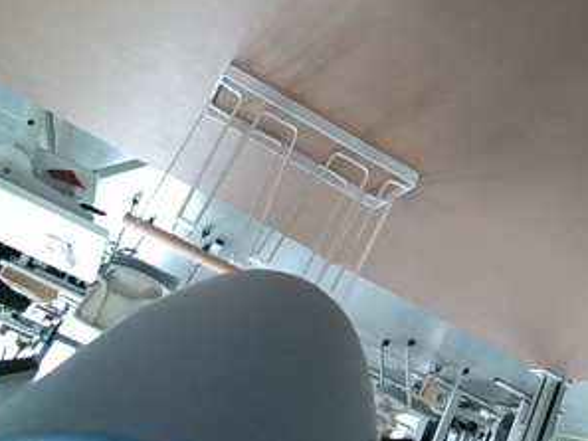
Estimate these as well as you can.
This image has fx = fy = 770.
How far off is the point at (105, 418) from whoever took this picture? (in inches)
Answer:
about 4.6 inches
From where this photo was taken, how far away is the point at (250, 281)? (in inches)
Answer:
about 7.3 inches
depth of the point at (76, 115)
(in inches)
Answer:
about 47.7 inches
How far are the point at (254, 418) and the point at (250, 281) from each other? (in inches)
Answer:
about 2.5 inches
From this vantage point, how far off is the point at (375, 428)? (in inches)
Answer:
about 6.4 inches
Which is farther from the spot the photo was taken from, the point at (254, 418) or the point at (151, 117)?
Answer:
the point at (151, 117)
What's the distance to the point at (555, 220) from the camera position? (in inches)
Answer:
about 29.6 inches
